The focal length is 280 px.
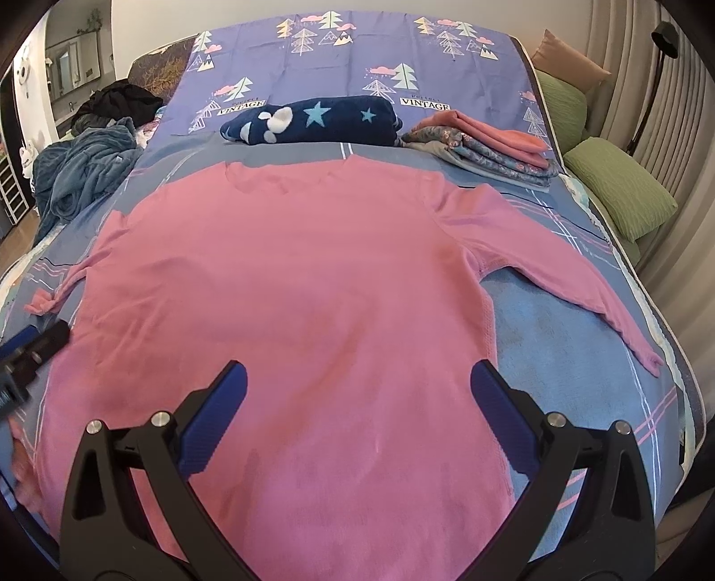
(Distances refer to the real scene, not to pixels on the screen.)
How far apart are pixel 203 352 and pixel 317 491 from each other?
0.374 feet

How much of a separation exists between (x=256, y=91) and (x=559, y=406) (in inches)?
41.84

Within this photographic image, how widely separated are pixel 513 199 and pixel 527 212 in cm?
3.2

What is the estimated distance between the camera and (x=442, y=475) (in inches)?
4.74

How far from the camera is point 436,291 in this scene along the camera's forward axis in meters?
0.208

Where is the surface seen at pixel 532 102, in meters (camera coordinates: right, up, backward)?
(0.684, 0.713, -0.742)

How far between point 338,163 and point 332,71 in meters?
0.677

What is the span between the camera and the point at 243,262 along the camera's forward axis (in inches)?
8.49

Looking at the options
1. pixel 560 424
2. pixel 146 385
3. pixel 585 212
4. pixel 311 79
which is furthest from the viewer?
pixel 311 79

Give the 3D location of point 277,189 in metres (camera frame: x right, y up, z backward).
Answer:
(-0.092, 0.108, -0.294)

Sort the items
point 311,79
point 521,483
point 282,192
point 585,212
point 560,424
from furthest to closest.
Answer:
point 311,79
point 585,212
point 282,192
point 521,483
point 560,424

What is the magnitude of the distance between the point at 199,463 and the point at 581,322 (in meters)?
0.302

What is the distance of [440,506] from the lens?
0.353ft

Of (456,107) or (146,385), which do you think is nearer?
(146,385)

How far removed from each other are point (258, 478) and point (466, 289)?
0.192m

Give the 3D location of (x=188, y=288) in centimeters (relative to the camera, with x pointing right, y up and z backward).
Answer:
(-13.8, -0.4, -19.4)

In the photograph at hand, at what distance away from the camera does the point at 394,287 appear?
20.8 cm

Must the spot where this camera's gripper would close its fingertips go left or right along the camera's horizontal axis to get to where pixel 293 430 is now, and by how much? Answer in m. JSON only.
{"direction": "left", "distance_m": 0.037}

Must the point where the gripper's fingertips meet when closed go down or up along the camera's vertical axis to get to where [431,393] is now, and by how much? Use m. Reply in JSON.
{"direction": "down", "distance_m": 0.031}

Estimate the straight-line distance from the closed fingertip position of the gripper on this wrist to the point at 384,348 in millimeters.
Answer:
47

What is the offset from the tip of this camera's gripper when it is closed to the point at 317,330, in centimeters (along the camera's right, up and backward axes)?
(-2.8, 0.5, -5.0)

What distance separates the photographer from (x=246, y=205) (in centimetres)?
27.0

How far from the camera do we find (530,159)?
13.53 inches

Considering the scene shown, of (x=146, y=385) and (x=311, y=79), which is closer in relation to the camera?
(x=146, y=385)

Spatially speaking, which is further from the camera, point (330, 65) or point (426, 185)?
point (330, 65)

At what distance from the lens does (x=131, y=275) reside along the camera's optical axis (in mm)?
200

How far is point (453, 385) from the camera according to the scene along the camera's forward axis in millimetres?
159
